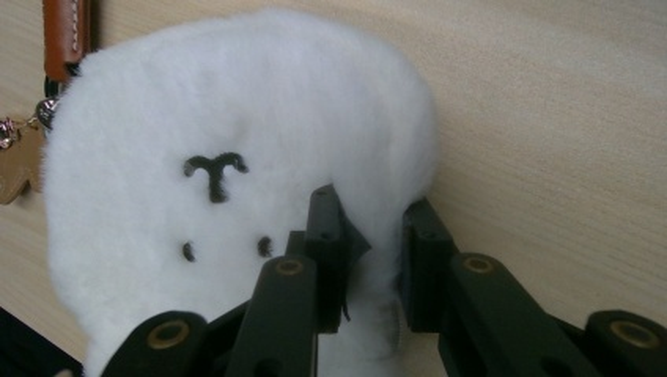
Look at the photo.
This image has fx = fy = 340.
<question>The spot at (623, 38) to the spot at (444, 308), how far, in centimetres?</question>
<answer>Best guess: 8.8 centimetres.</answer>
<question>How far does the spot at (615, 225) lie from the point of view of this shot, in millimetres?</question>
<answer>Its depth is about 97 millimetres.</answer>
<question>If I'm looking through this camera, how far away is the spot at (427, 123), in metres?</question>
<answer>0.090 metres or so.</answer>
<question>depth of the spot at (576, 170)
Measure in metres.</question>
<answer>Looks like 0.098 metres.</answer>
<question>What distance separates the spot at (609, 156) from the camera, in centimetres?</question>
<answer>That's 9.5 centimetres.</answer>
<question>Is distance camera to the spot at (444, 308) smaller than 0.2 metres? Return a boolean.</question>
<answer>true</answer>
